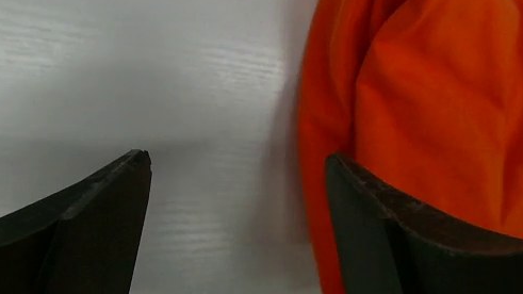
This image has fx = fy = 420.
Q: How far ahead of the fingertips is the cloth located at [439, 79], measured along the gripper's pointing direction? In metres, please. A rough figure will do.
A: 0.06 m
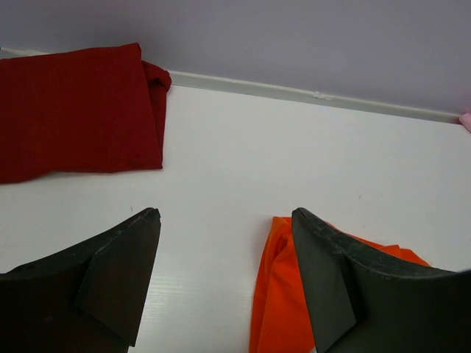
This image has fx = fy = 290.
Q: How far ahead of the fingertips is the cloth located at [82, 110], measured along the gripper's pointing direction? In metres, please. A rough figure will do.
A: 0.27 m
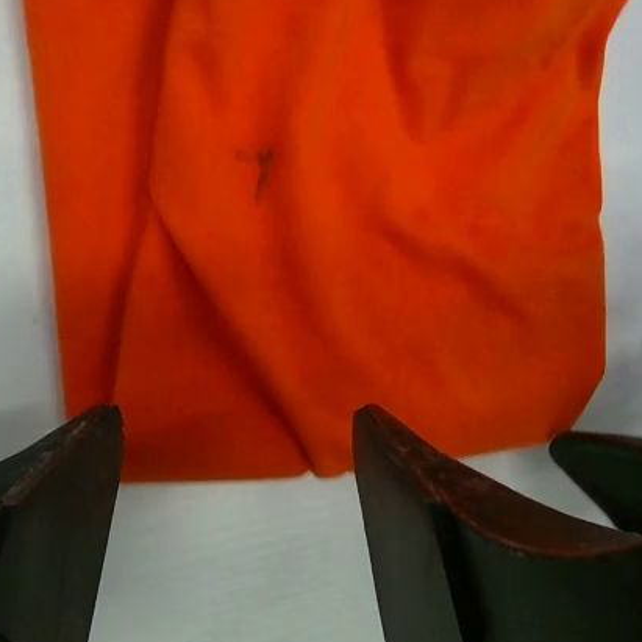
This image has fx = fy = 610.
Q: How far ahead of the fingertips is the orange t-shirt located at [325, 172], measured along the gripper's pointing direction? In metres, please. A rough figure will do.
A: 0.09 m
